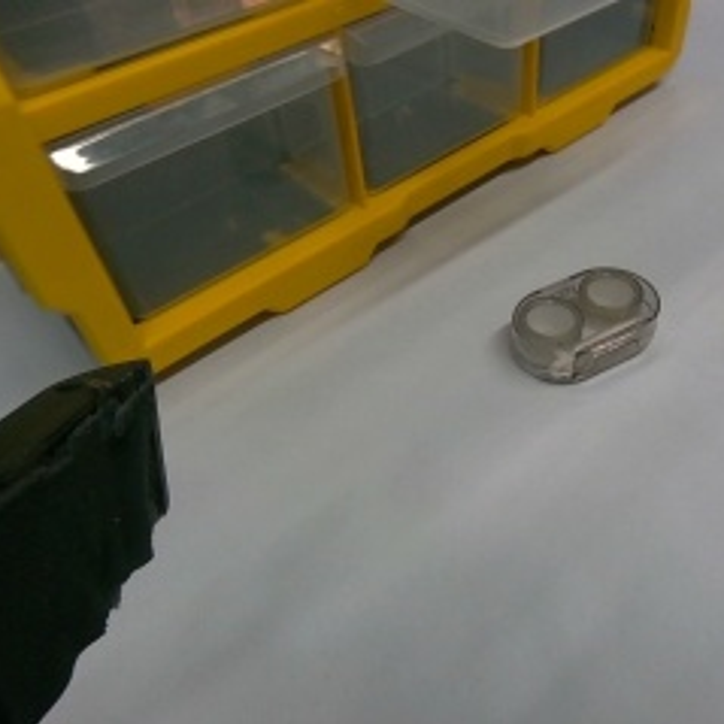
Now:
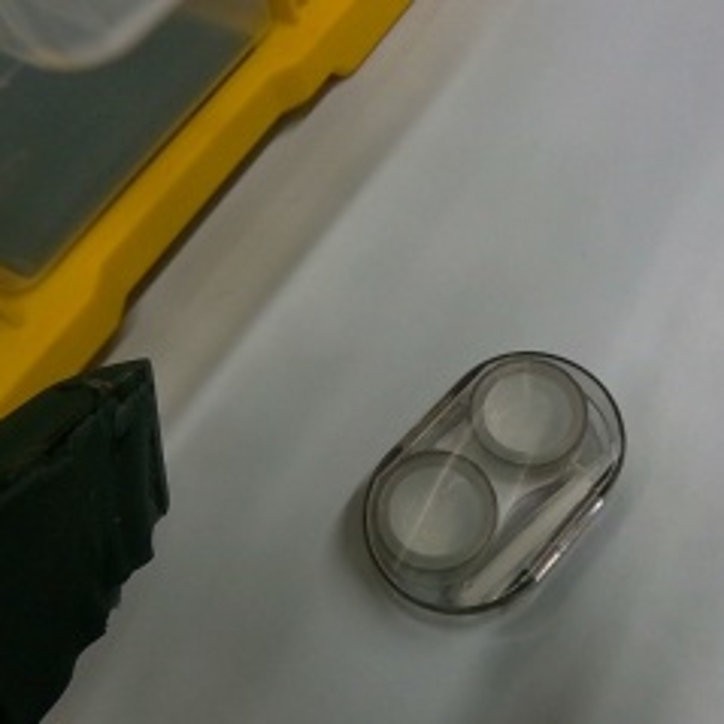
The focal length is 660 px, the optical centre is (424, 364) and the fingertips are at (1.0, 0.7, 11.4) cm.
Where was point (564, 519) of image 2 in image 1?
[615, 337]
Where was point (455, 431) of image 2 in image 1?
[570, 292]
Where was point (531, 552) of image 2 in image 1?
[592, 343]
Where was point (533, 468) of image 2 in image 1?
[605, 312]
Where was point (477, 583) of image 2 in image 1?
[563, 350]
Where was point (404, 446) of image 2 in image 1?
[541, 292]
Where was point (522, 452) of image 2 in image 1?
[601, 305]
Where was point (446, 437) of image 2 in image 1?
[564, 293]
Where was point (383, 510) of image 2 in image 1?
[524, 314]
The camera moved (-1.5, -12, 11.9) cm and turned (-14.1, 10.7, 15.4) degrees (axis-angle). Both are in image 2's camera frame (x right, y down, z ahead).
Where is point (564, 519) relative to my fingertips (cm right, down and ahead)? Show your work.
In image 1: (615, 337)
Lens distortion: small
With the camera's turn undone = (615, 337) rotated by (14.1, -10.7, -15.4) degrees = (458, 140)
Disparity in y = 140 - 519 = -379 px
Pixels from centre = 140 - 364 = -224 px
Depth = (focal length × move down - pixels from centre × move ahead) / disparity = (660 × (-12) - (-224) × 11.9) / (-379) = (-7920 - (-2665.6)) / (-379) = -5254.4 / (-379) = 13.9 cm
Right of the camera = (x - centre x) × depth / focal length = (564 - 424) × 13.9 / 660 = 2.9 cm
Down from the camera = (y - centre y) × depth / focal length = (519 - 364) × 13.9 / 660 = 3.3 cm
From the fingertips = (right, down, depth) - fingertips = (2.9, 3.3, 13.9) - (1.0, 0.7, 11.4) = (1.9, 2.6, 2.5) cm
Is that point where the fingertips would close? no
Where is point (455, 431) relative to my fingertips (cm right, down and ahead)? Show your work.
In image 1: (570, 292)
Lens distortion: small
With the camera's turn undone = (570, 292) rotated by (14.1, -10.7, -15.4) degrees = (403, 102)
Disparity in y = 102 - 431 = -329 px
Pixels from centre = 102 - 364 = -262 px
Depth = (focal length × move down - pixels from centre × move ahead) / disparity = (660 × (-12) - (-262) × 11.9) / (-329) = (-7920 - (-3117.8)) / (-329) = -4802.2 / (-329) = 14.6 cm
Right of the camera = (x - centre x) × depth / focal length = (455 - 424) × 14.6 / 660 = 0.7 cm
Down from the camera = (y - centre y) × depth / focal length = (431 - 364) × 14.6 / 660 = 1.5 cm
From the fingertips = (right, down, depth) - fingertips = (0.7, 1.5, 14.6) - (1.0, 0.7, 11.4) = (-0.3, 0.8, 3.2) cm
Is that point where the fingertips would close? no
